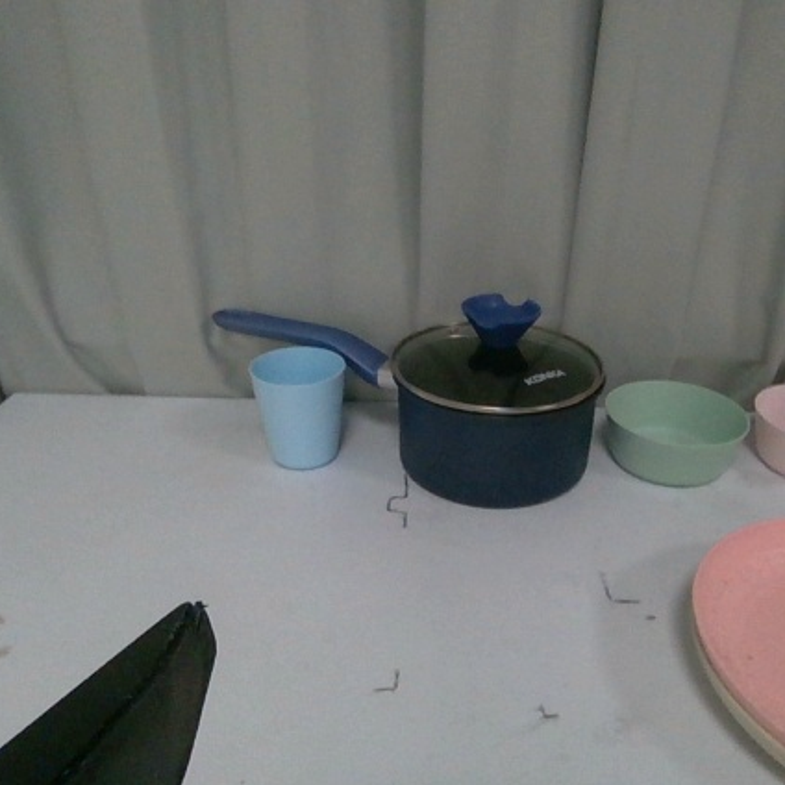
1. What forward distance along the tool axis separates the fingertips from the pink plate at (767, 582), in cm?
29.6 cm
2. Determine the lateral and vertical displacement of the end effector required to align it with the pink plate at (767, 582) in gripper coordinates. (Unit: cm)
21.1 cm right, 24.2 cm down
